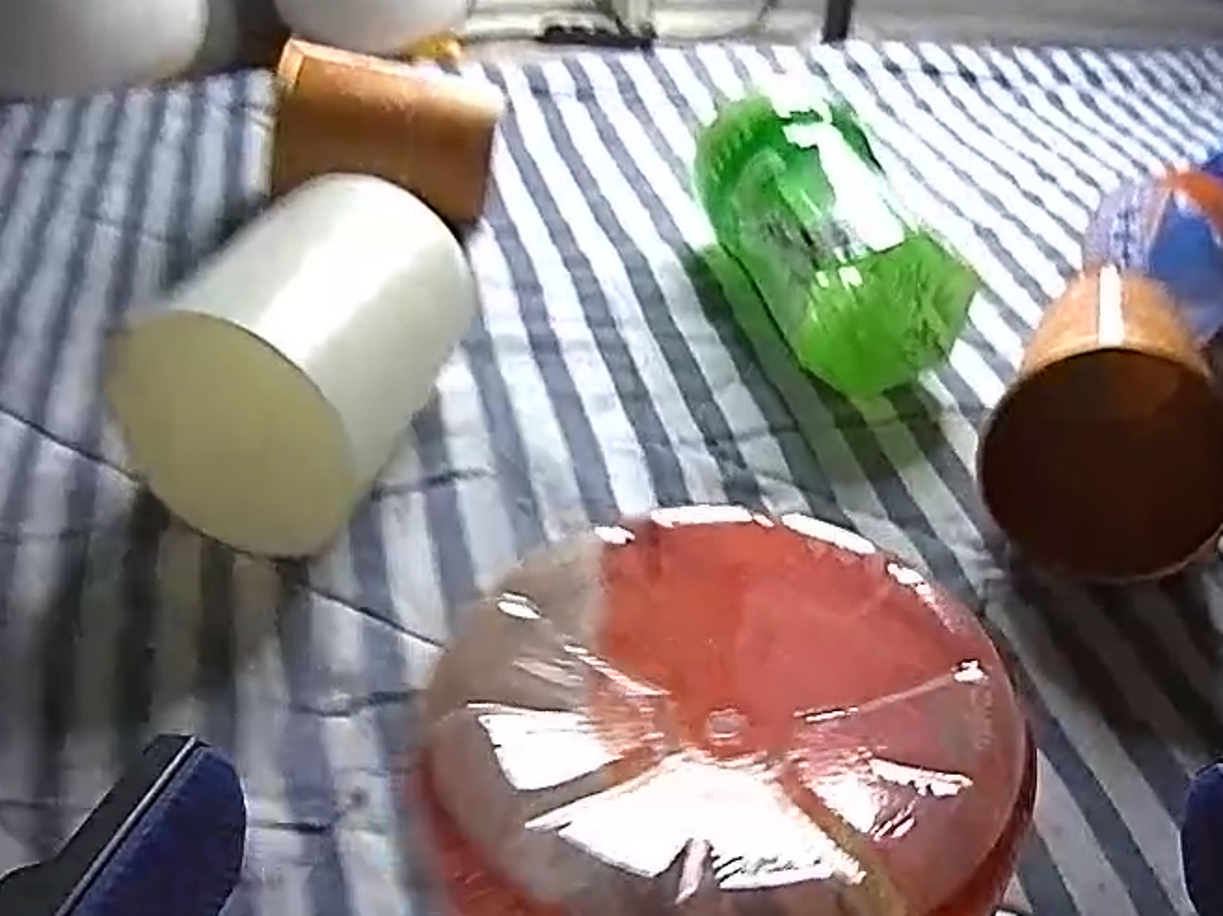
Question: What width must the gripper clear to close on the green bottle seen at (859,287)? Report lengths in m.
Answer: 0.055 meters

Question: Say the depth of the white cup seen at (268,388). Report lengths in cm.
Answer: 25.9 centimeters

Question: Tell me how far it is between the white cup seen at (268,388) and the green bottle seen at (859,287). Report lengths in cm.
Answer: 17.5 centimeters

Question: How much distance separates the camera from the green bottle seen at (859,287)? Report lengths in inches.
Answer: 13.5 inches

